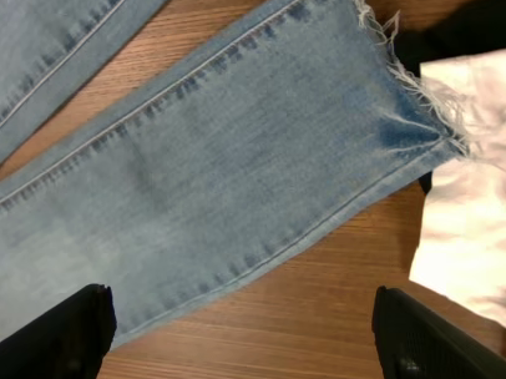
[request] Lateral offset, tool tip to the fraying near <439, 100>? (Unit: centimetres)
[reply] 10.1 centimetres right
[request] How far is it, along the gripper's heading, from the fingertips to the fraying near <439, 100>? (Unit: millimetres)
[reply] 131 millimetres
